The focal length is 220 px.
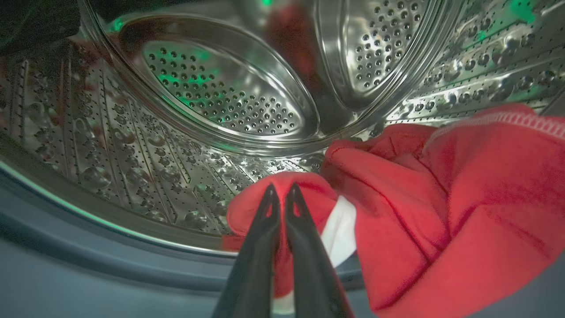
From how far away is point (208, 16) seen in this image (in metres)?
0.305

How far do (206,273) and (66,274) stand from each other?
0.268 ft

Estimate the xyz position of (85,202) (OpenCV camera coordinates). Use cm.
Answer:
(-13.0, 3.2, 13.4)

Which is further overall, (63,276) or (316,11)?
(316,11)

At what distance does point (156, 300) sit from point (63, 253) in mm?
59

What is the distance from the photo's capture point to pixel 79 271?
0.112 metres

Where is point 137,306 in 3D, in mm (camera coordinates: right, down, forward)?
(-86, 90, 120)

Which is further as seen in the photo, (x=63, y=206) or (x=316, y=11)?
(x=316, y=11)

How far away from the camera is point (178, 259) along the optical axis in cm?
15.6

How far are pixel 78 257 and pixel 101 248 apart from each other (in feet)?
0.042

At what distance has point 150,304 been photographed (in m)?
0.125

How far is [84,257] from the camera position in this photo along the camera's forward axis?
0.386 ft

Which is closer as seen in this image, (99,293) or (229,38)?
(99,293)

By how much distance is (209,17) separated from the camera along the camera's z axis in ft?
1.009

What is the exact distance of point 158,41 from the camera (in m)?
0.312

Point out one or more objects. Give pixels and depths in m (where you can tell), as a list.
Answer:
- red clothes (441, 212)
- grey-blue seal (88, 265): 0.117 m

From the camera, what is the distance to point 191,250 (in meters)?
0.165
